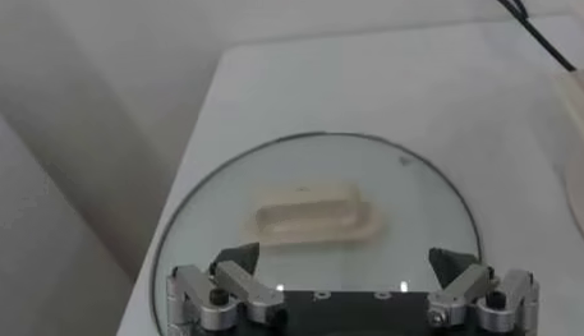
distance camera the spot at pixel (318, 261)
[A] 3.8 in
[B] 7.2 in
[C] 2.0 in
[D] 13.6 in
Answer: D
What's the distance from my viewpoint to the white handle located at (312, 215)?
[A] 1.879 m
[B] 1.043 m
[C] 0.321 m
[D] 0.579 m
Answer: C
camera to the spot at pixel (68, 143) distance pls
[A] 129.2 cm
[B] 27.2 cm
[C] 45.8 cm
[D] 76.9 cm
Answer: D
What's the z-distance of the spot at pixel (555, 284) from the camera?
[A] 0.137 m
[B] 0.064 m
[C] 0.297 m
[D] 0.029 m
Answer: C
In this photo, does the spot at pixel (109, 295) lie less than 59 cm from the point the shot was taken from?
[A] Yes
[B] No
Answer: B
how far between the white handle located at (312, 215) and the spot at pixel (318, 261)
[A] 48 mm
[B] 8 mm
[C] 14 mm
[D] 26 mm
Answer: A
